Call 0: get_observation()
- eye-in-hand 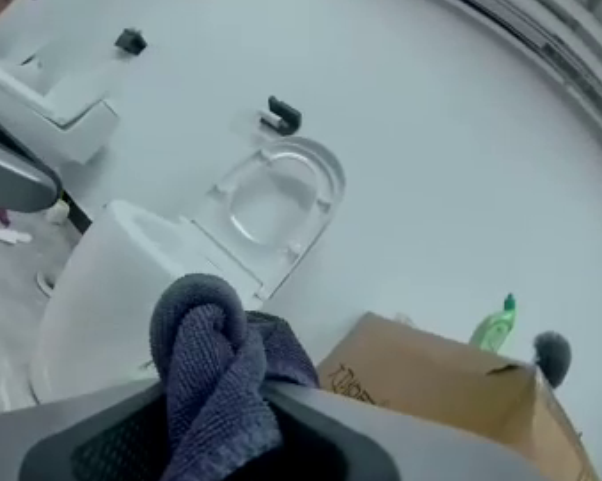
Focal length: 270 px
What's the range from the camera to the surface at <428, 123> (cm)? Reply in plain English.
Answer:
Looks like 127.3 centimetres.
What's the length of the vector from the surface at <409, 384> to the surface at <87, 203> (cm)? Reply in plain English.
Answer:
That's roughly 152.9 centimetres.
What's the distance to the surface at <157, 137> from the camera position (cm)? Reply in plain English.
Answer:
It's 118.6 centimetres away.
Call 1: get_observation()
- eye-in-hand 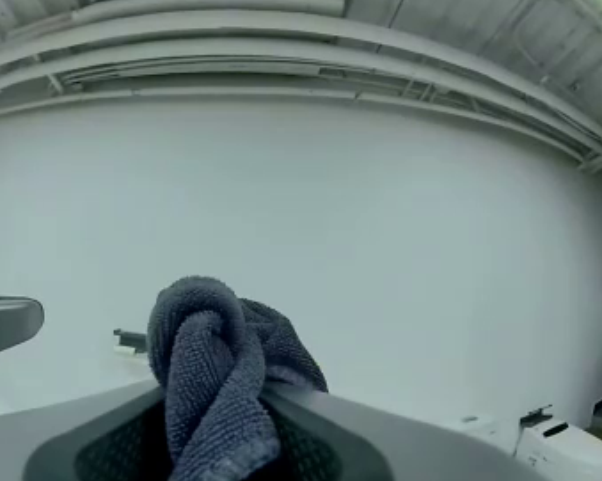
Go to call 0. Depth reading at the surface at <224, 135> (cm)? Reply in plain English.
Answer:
It's about 120.3 centimetres away.
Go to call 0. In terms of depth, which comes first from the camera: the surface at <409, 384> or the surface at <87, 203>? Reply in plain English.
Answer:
The surface at <409, 384> is closer.
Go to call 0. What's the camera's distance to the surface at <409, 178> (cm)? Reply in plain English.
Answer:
It's roughly 121.9 centimetres from the lens.
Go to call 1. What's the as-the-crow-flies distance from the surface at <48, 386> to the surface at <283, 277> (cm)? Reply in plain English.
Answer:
About 134.2 centimetres, straight-line.
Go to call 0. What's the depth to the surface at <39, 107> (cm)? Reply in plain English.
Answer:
67.1 centimetres, roughly.
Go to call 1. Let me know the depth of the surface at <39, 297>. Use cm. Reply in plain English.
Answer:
It's about 95.0 centimetres away.
